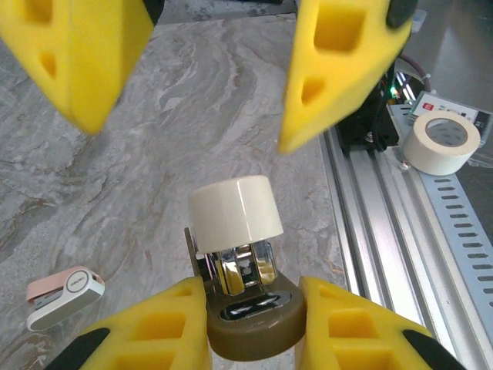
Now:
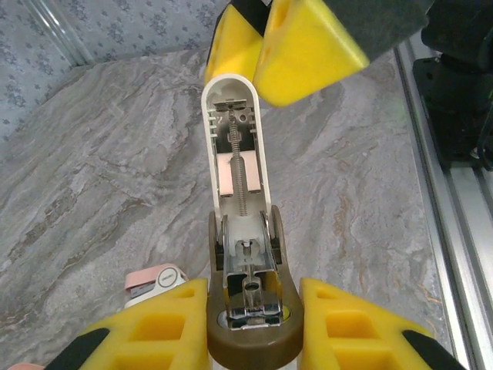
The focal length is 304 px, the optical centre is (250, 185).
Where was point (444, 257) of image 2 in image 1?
[346, 232]
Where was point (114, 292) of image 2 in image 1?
[14, 306]
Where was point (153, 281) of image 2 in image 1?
[61, 288]
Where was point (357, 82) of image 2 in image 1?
[268, 70]
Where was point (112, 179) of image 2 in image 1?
[5, 178]
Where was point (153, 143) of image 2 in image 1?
[55, 136]
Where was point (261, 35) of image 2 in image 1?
[153, 22]
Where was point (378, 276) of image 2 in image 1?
[290, 255]
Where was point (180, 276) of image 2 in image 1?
[92, 278]
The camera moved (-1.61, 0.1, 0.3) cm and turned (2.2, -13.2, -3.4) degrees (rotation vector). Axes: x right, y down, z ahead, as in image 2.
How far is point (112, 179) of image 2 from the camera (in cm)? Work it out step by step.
Same point in image 1: (5, 178)
Lens distortion: small
With the camera's turn undone = (5, 178) rotated by (-2.2, 13.2, 3.4) degrees = (104, 179)
Parallax in x = 104 - 112 = -8 px, too small to triangulate
Depth ≈ 44.9 cm
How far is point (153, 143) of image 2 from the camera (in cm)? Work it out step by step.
Same point in image 1: (55, 136)
Lens distortion: small
With the camera's turn undone = (55, 136) rotated by (-2.2, 13.2, 3.4) degrees = (146, 144)
Parallax in x = 146 - 153 = -7 px, too small to triangulate
Depth ≈ 47.8 cm
